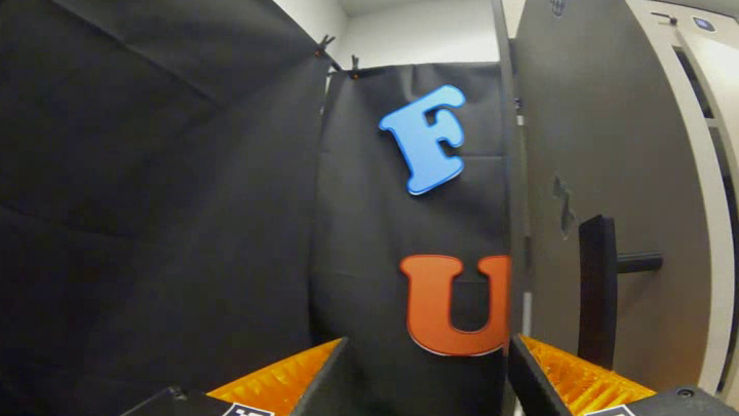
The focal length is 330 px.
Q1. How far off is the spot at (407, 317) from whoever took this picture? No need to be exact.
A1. around 0.76m

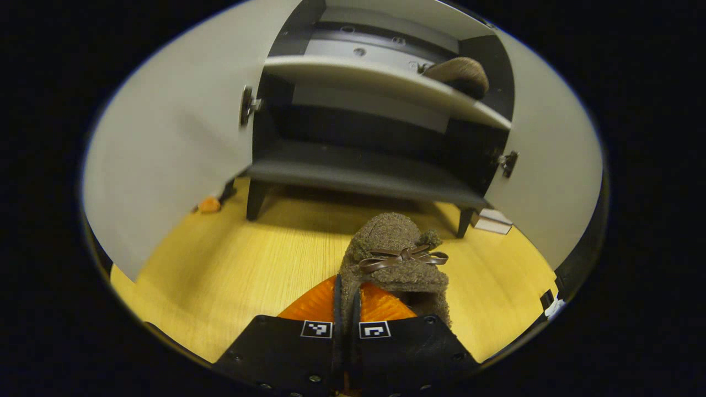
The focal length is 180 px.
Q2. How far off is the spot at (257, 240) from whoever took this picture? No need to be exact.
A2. around 0.27m

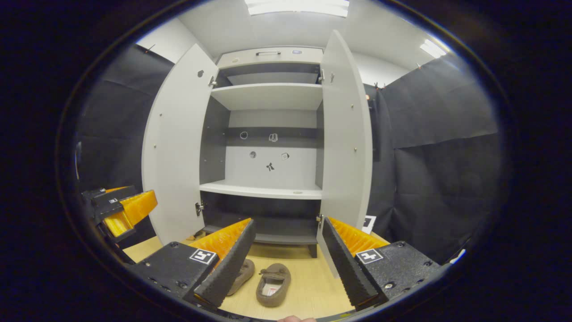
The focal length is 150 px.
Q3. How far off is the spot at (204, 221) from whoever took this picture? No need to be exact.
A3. around 0.47m

